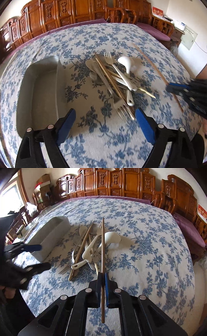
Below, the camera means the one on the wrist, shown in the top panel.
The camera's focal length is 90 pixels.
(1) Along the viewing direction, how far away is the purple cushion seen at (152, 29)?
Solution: 0.803 metres.
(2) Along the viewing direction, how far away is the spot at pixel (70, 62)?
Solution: 0.257 metres.
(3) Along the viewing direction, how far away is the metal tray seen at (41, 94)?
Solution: 0.188 metres.
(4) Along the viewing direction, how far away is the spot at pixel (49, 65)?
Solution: 0.216 metres.
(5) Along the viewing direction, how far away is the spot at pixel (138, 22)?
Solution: 1.035 metres.
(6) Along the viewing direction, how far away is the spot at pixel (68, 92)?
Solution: 0.197 metres.
